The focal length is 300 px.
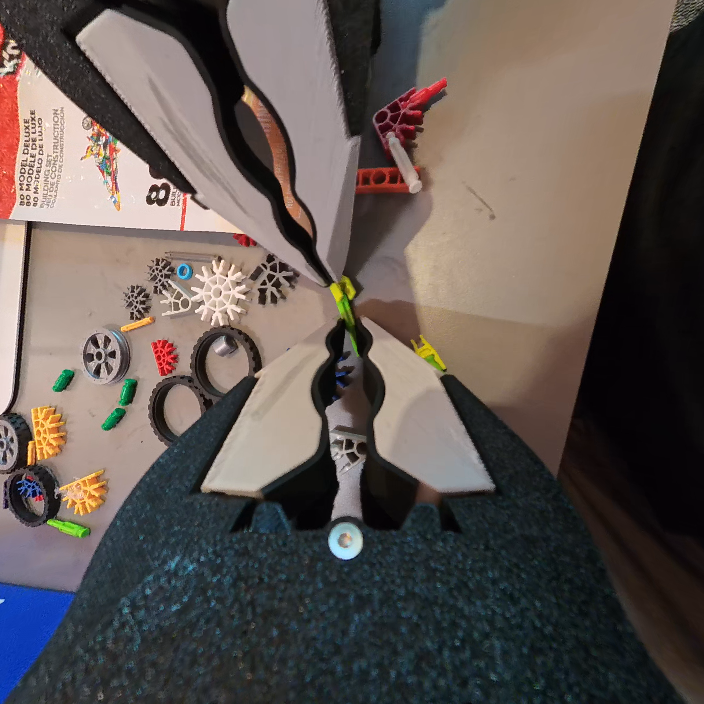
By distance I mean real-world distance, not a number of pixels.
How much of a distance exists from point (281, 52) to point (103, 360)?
0.208 metres

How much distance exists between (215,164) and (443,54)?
12.7 centimetres

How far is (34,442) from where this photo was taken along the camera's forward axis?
0.221 meters

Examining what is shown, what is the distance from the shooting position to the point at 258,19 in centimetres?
7.0

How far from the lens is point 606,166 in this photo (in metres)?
0.123

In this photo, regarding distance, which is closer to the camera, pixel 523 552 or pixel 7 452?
pixel 523 552

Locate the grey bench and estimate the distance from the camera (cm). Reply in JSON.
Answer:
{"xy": [514, 266], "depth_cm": 13.3}

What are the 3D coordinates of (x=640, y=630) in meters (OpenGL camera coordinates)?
(0.187, -0.180, -0.191)

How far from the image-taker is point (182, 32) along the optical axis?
0.241 feet

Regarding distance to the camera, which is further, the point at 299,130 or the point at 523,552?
the point at 299,130

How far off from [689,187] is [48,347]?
37.5 cm

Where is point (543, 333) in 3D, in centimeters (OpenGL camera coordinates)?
(8.4, 0.8, -13.0)

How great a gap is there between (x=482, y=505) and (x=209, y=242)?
19.0cm

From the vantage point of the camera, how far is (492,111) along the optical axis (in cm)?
13.5

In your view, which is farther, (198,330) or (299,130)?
(198,330)

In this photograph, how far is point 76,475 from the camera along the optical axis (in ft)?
0.693

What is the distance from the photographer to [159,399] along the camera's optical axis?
0.607ft

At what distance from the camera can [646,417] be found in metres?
0.140

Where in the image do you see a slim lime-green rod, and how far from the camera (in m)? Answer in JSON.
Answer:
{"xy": [345, 310], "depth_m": 0.148}
